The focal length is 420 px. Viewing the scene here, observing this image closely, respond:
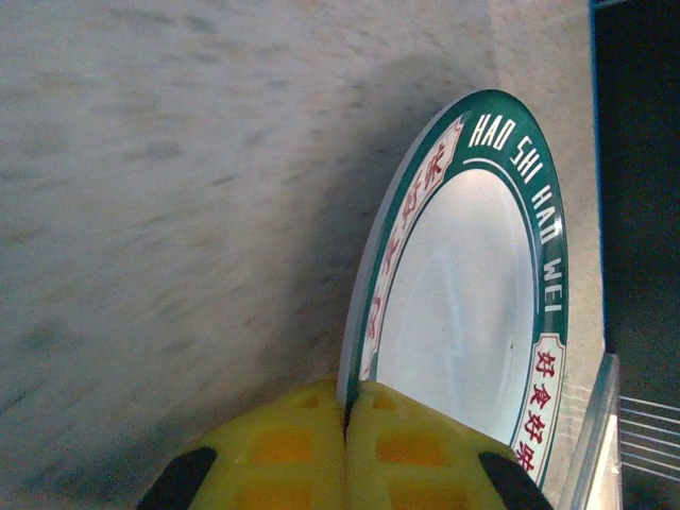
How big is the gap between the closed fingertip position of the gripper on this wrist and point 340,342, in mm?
18

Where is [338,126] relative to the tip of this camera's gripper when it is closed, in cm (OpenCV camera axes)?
(-0.2, -6.6, 1.0)

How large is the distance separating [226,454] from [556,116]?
266mm

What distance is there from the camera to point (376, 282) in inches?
3.36

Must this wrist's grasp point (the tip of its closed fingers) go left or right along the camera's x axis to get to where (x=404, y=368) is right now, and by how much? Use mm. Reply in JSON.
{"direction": "right", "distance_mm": 18}

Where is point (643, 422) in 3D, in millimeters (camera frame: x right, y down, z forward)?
(361, 200, 487)

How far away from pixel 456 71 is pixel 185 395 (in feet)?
0.453

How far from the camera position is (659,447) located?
489mm

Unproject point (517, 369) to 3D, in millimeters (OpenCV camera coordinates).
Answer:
(84, 54, 194)

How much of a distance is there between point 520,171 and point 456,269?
5.3 cm

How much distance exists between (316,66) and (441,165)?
4.6 centimetres

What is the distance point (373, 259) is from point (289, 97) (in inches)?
1.59

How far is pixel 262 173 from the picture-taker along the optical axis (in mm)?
86

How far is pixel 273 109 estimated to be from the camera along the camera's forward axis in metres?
0.088

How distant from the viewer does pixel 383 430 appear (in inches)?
2.71

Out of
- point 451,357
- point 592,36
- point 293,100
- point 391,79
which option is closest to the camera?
point 293,100

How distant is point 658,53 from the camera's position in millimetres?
342

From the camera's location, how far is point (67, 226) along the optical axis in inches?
2.36

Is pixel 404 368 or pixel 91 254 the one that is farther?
pixel 404 368

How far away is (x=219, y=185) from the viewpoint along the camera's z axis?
7.9 cm

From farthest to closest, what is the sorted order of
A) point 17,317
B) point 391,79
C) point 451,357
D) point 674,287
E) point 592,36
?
point 674,287 → point 592,36 → point 451,357 → point 391,79 → point 17,317

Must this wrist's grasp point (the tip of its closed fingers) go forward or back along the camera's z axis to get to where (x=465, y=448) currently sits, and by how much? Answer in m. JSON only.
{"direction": "back", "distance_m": 0.030}

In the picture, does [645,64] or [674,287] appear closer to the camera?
[645,64]

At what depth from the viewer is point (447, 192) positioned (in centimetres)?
13.3

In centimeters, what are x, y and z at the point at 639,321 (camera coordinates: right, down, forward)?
(32.3, 7.2, 44.2)

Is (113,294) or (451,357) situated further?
(451,357)

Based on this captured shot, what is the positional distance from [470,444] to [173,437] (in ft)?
0.167
